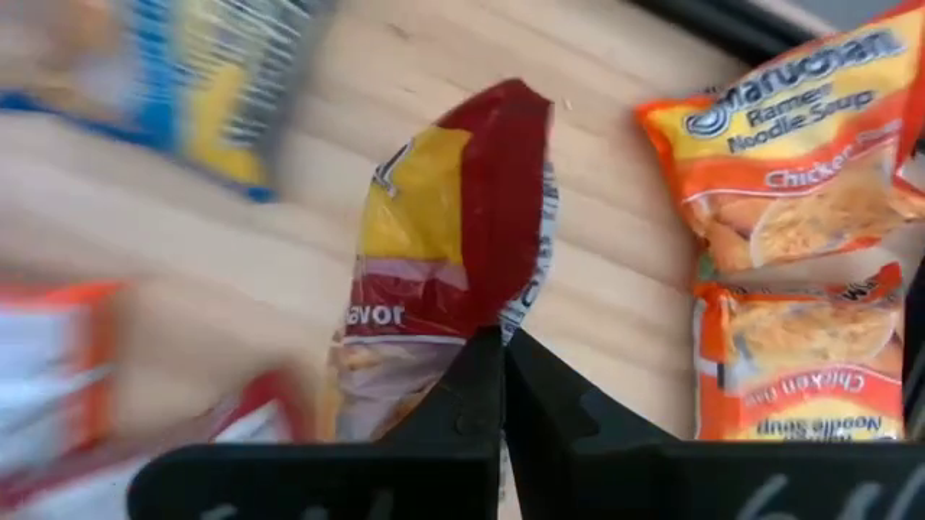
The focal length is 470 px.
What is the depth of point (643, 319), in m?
0.274
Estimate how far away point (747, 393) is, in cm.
25.5
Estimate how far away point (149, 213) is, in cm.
22.8
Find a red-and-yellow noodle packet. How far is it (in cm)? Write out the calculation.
Pixel: (441, 246)
Edges: (359, 243), (536, 284)
Apparent span = sqrt((536 - 359)^2 + (284 - 243)^2) = 182 px
Real span ≈ 4.6 cm
Depth = focal length * real span / apparent span = 470 * 4.6 / 182 = 11.9 cm
